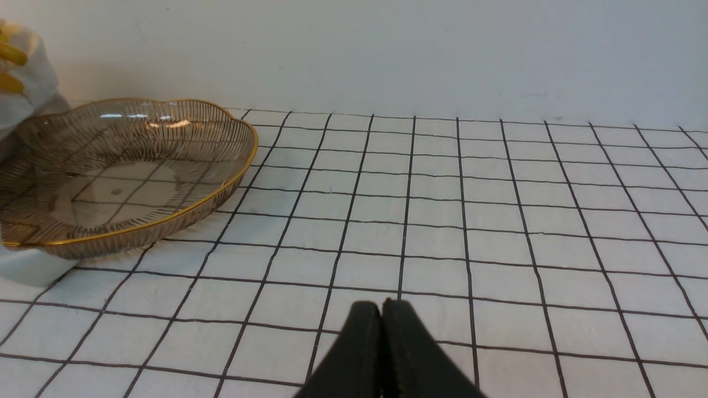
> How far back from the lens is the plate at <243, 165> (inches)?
16.4
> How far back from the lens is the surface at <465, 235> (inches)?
15.6
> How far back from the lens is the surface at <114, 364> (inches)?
11.6
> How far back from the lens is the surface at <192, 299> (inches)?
13.2
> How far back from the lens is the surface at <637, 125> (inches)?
22.0
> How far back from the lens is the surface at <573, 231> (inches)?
15.8
